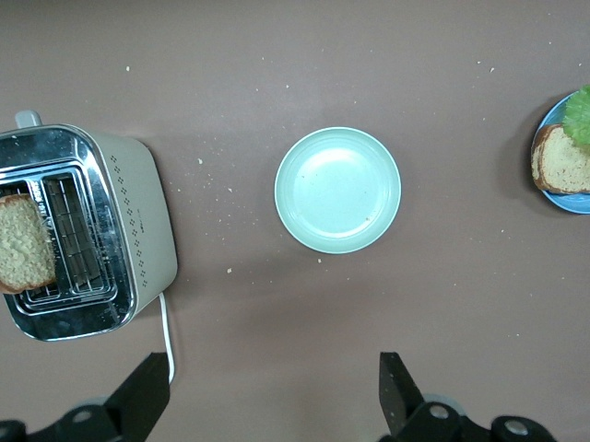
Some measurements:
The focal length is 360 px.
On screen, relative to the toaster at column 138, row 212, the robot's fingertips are lower.
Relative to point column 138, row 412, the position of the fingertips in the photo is higher.
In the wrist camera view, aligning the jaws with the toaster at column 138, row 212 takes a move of 19.5 centimetres left and 5.2 centimetres up.
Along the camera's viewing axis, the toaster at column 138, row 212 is 45.9 centimetres out.
